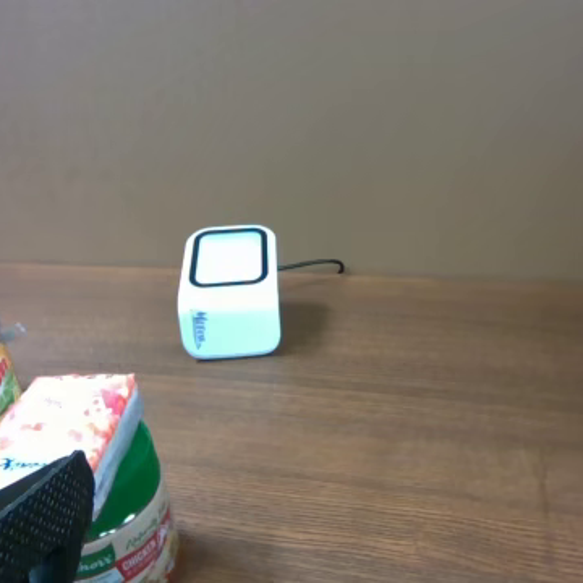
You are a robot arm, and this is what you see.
is the green-lidded jar seen at (130, 549) left of the jaws
Answer yes or no.
Yes.
What left-right shift would put the TCP in line with the green lid seen at (136, 480)? Tell me briefly.
10.0 cm left.
What's the along-axis gap between the gripper tips and the green-lidded jar seen at (130, 549)? Tell me briefly.
9.9 cm.
What forward advance puts the fingertips level with the green lid seen at (136, 480)? Tell me briefly.
Around 11.5 cm forward.
